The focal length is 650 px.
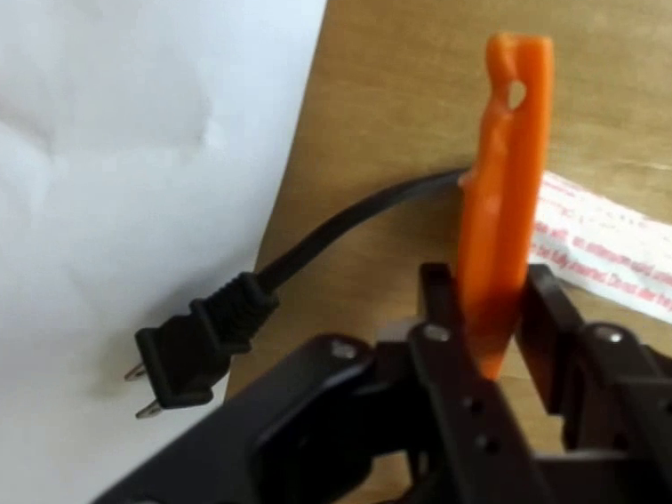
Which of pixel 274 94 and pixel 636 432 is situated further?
pixel 274 94

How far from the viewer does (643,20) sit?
172 millimetres

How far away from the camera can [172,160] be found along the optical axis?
17.4cm

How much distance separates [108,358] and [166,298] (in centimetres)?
2.9

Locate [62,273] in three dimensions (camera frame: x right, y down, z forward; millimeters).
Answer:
(-77, 6, 187)

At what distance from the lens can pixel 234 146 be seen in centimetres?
17.2

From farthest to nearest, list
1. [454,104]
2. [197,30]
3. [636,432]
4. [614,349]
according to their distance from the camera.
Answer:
1. [454,104]
2. [197,30]
3. [614,349]
4. [636,432]

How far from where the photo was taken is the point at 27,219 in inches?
7.10

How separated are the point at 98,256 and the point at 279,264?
0.05 metres

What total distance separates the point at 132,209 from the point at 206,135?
3.0cm

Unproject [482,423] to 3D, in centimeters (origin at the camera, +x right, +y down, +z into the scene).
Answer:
(2.1, 2.4, 9.3)

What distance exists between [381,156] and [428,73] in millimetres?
26

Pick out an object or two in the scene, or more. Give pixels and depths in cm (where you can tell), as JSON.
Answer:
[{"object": "black cord", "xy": [359, 214]}, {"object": "spatula", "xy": [513, 174], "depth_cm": 14.1}]

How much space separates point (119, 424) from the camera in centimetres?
21.4

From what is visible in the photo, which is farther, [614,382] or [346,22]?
[346,22]

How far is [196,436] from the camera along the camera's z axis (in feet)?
0.32

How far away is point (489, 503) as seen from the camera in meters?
0.07

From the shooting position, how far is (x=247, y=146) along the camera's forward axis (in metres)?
0.17
